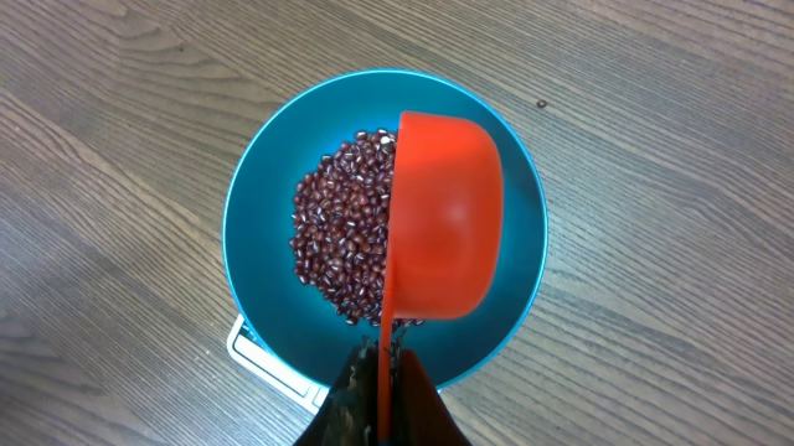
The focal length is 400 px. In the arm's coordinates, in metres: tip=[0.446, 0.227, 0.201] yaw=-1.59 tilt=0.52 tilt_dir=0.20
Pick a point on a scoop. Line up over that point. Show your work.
Scoop: at (448, 193)
Spot straight below the gripper: (428, 289)
Offset right in the image ≈ 0.013 m
Offset up in the image ≈ 0.042 m
Image right, in the arm's axes = (cos(yaw), sin(yaw)) = (cos(-1.59), sin(-1.59)) = (-0.019, -1.000)
Image up, in the arm's axes = (-sin(yaw), cos(yaw)) = (1.000, -0.019)
Move = offset right × image right + offset up × image up = 0.013 × (-0.019, -1.000) + 0.042 × (1.000, -0.019) = (0.042, -0.014) m
Goal = tip + move = (0.446, 0.227) + (0.042, -0.014) = (0.488, 0.213) m
Distance to move = √(0.042² + (-0.014)²) = 0.044 m
Lined up before the move (within 0.02 m)? 0.044 ≥ 0.02, so no
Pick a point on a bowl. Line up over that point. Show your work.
Bowl: at (360, 99)
Spot straight below the gripper: (428, 289)
Offset right in the image ≈ -0.035 m
Offset up in the image ≈ 0.114 m
Image right, in the arm's axes = (cos(yaw), sin(yaw)) = (cos(-1.59), sin(-1.59)) = (-0.019, -1.000)
Image up, in the arm's axes = (-sin(yaw), cos(yaw)) = (1.000, -0.019)
Move = offset right × image right + offset up × image up = -0.035 × (-0.019, -1.000) + 0.114 × (1.000, -0.019) = (0.115, 0.033) m
Goal = tip + move = (0.446, 0.227) + (0.115, 0.033) = (0.561, 0.260) m
Distance to move = √(0.115² + 0.033²) = 0.120 m
Lined up before the move (within 0.02 m)? 0.120 ≥ 0.02, so no
